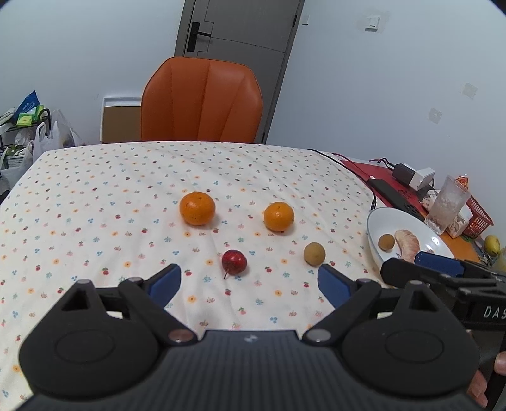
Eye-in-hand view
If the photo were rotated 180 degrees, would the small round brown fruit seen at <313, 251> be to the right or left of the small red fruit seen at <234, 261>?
left
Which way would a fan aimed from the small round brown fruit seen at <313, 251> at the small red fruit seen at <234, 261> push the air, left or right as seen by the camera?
left
